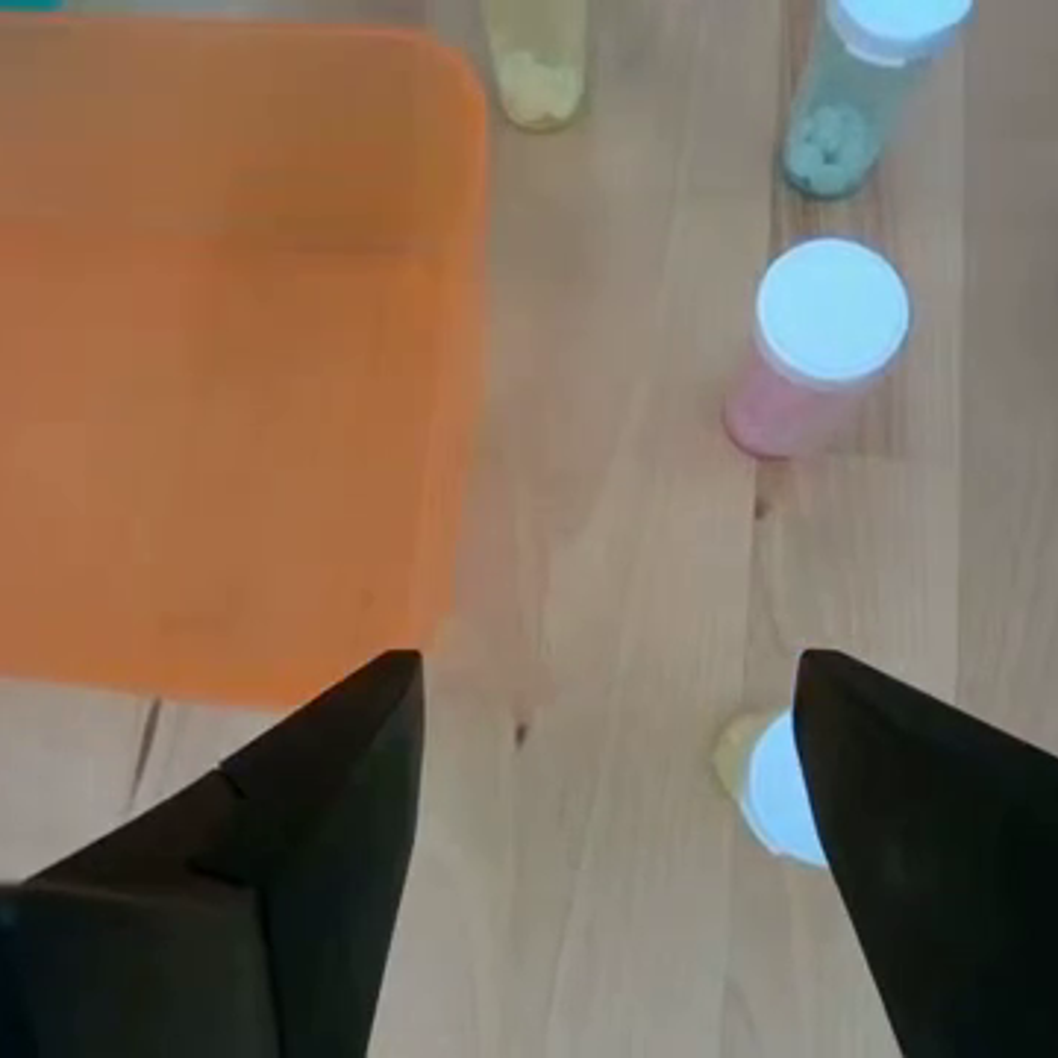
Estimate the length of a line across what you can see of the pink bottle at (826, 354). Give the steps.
True size ≈ 2.2 cm
Edge pixels: (757, 335), (879, 370)
Size in the image = √((879 - 757)² + (370 - 335)²) = 127 px
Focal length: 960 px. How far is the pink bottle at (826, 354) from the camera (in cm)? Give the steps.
Depth = focal length · true size / size in the image = 960 · 2.2 / 127 = 16.6 cm
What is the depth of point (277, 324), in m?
0.242
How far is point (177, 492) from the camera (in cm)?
23.6
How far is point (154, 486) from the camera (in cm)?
23.7
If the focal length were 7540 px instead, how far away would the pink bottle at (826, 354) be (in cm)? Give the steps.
Depth = focal length · true size / size in the image = 7540 · 2.2 / 127 = 130.6 cm
